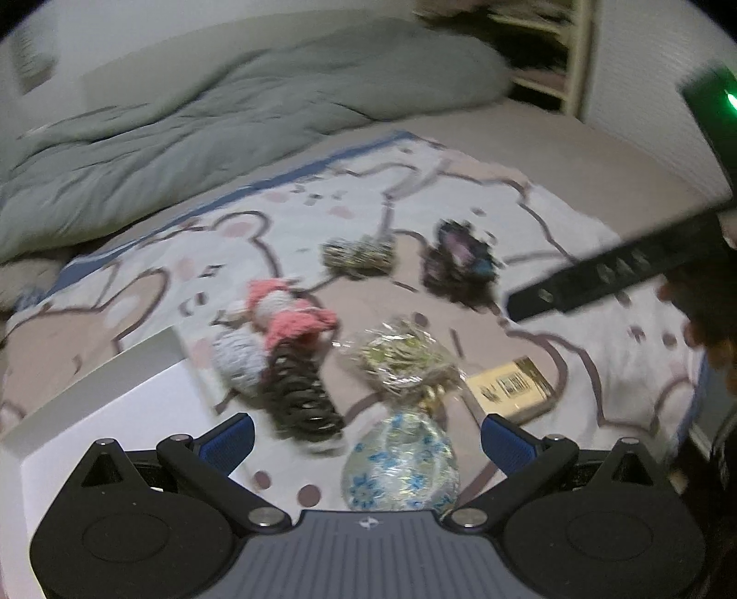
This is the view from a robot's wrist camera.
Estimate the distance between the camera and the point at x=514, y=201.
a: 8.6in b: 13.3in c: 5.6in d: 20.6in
d
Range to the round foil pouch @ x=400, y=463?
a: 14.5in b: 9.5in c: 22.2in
b
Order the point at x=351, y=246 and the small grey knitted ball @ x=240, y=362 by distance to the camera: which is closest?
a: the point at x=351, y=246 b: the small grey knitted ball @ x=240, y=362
b
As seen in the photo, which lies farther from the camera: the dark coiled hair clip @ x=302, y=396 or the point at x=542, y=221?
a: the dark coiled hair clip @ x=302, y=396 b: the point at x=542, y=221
b
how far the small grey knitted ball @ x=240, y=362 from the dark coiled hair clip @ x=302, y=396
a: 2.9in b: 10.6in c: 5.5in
a
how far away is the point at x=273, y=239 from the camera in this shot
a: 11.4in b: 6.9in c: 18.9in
c
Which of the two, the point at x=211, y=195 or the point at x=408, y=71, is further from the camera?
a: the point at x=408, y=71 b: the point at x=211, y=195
a
